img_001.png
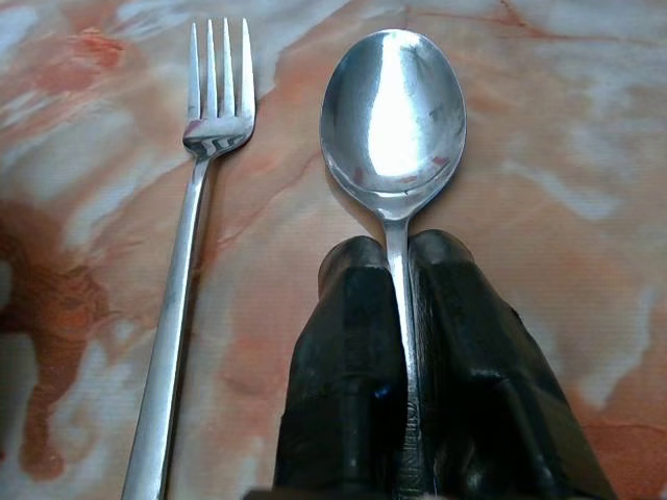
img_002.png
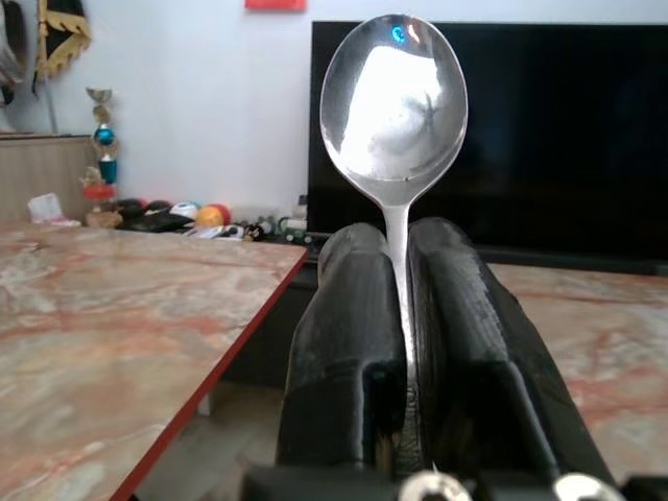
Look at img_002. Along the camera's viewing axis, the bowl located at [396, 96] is 4.4 inches out.
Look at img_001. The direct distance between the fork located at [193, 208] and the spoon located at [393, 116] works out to 2.5 inches.
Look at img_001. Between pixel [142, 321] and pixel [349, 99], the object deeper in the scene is pixel [349, 99].
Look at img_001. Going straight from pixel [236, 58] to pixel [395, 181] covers 3.3 inches.
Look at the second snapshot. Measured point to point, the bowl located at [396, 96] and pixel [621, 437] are 17.3 inches apart.
